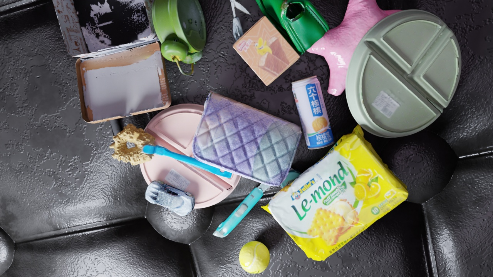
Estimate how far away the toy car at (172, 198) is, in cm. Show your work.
Opposite edges: (147, 188), (193, 208)
Actual size ≈ 10.5 cm
Size in the image = √((193 - 147)² + (208 - 188)²) = 50 px
Focal length ≈ 350 px
Distance from the camera = focal length · actual size / size in the image = 350 · 10.5 / 50 = 73.5 cm
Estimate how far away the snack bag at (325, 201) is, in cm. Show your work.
Opposite edges: (287, 234), (383, 161)
Actual size ≈ 23.0 cm
Size in the image = √((383 - 287)² + (234 - 161)²) = 121 px
Distance from the camera = focal length · actual size / size in the image = 350 · 23.0 / 121 = 66.5 cm
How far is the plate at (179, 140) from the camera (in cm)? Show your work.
Opposite edges: (161, 111), (211, 206)
Actual size ≈ 22.4 cm
Size in the image = √((211 - 161)² + (206 - 111)²) = 107 px
Distance from the camera = focal length · actual size / size in the image = 350 · 22.4 / 107 = 73.3 cm
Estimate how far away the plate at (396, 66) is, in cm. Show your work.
Opposite edges: (402, 10), (402, 136)
Actual size ≈ 22.3 cm
Size in the image = 136 - 10 = 126 px
Distance from the camera = focal length · actual size / size in the image = 350 · 22.3 / 126 = 61.9 cm
